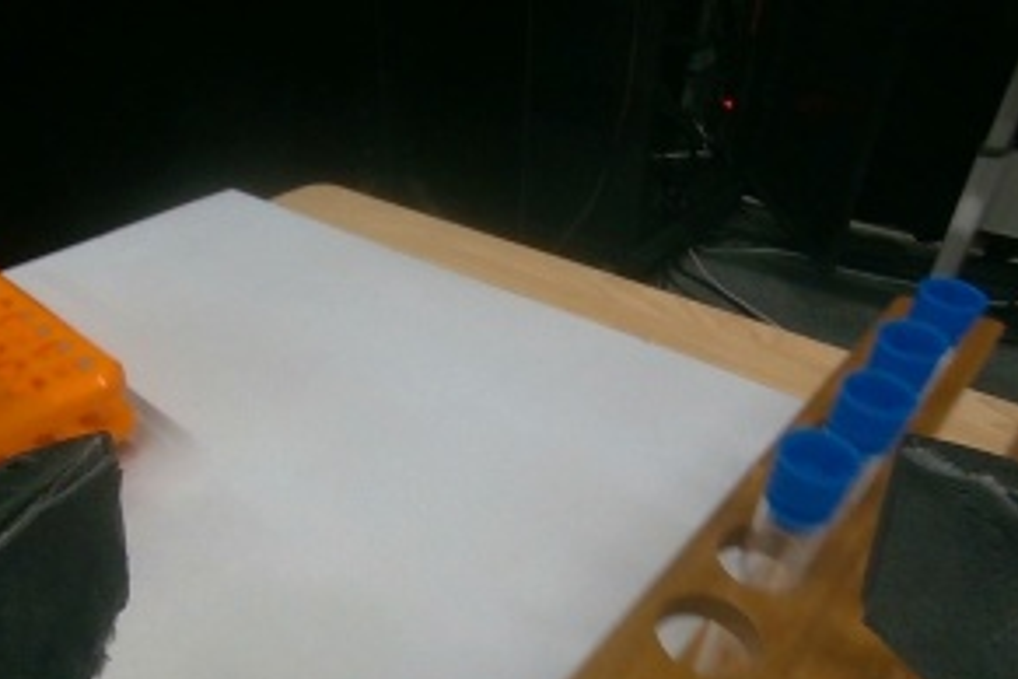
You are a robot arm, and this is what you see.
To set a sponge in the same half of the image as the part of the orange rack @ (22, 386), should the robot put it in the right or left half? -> Left.
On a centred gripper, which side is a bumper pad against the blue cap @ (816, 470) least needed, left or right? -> Left.
